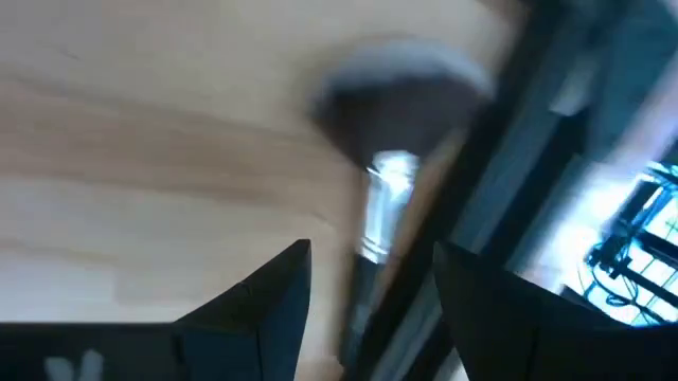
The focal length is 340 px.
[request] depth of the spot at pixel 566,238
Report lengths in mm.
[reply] Depth: 219 millimeters.
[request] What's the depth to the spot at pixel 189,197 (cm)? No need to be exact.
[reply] The camera is 11 centimeters from the spot at pixel 189,197.
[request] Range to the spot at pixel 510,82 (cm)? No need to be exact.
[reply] Approximately 14 centimeters.
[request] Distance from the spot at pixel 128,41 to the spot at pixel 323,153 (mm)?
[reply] It's about 65 millimeters.
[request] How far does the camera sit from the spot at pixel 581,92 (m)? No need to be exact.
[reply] The depth is 0.14 meters.
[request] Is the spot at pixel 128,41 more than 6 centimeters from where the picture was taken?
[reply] yes
